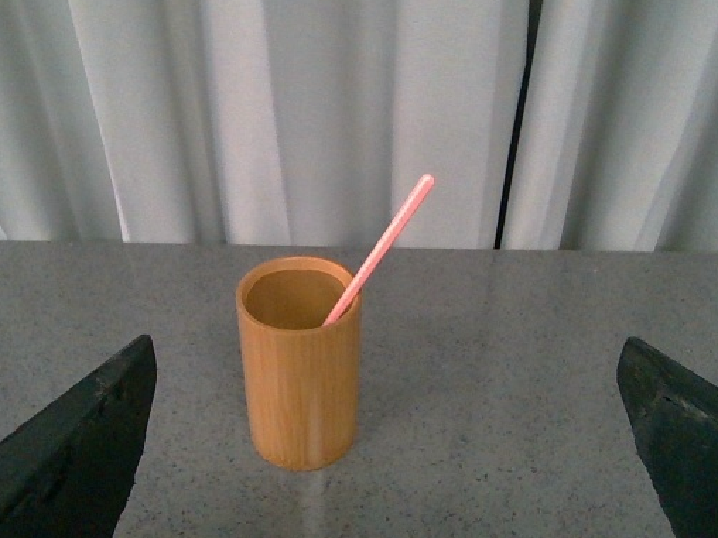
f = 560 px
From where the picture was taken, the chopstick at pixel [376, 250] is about 33.7 centimetres away.
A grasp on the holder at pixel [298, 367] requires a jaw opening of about 7.4 centimetres.
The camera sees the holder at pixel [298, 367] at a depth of 33.7 centimetres.
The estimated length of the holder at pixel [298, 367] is 14.7 centimetres.
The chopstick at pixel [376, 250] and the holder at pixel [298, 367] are 8.4 centimetres apart.
